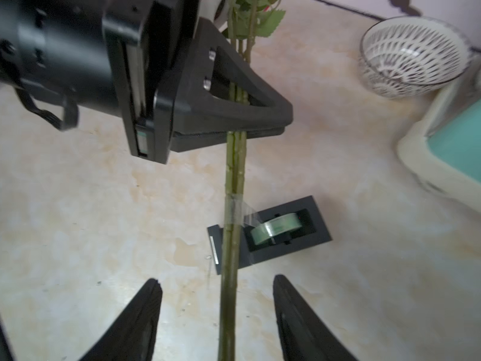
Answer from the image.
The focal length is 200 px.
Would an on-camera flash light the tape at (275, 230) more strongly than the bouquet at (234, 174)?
no

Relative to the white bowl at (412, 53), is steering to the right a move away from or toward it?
toward

